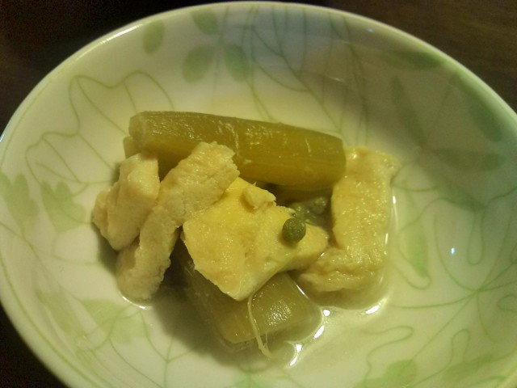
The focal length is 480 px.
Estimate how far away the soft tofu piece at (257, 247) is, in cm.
15.5
